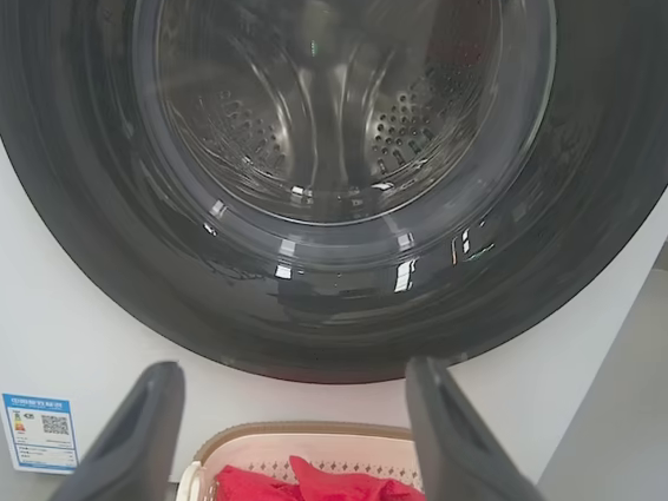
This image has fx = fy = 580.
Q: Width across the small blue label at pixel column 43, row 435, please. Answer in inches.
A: Around 2.8 in
